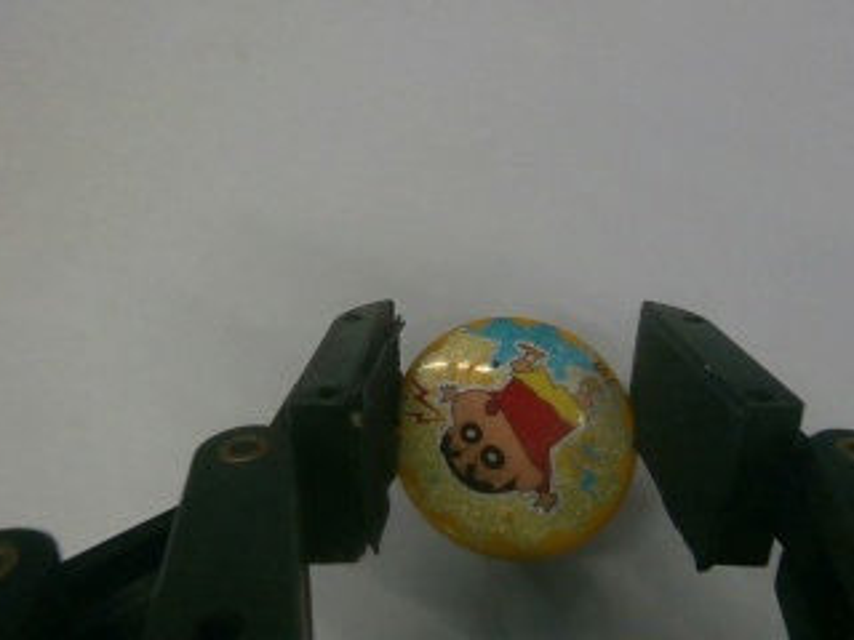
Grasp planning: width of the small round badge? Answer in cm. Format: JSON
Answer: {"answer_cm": 3.5}
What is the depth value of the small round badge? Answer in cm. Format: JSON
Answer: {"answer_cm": 8.7}
